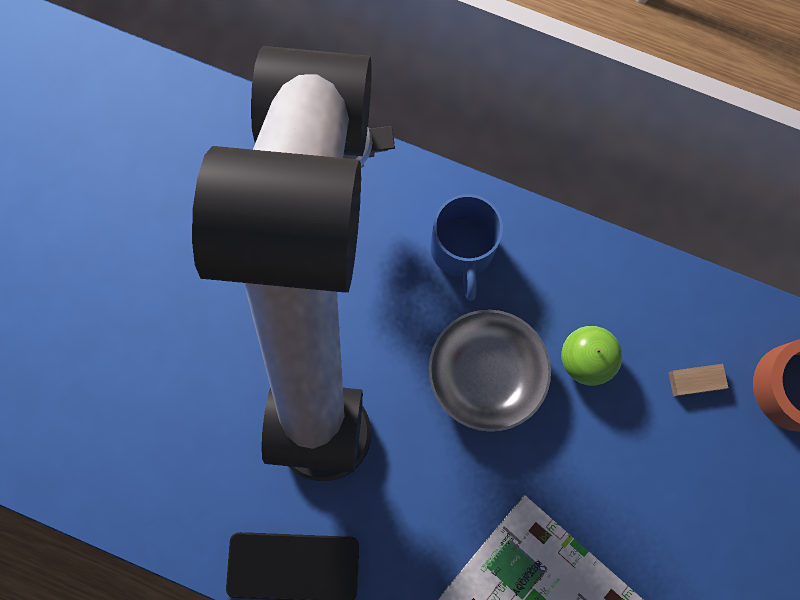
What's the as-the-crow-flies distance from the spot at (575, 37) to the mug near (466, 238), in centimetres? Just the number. 25
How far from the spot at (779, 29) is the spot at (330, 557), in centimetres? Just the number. 148
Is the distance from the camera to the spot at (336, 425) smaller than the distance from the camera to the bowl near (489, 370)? Yes.
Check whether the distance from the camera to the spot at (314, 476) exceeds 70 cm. Yes.
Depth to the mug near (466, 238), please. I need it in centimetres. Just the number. 100
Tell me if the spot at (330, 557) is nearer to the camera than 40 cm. No.
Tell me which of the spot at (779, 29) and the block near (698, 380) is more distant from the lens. spot at (779, 29)
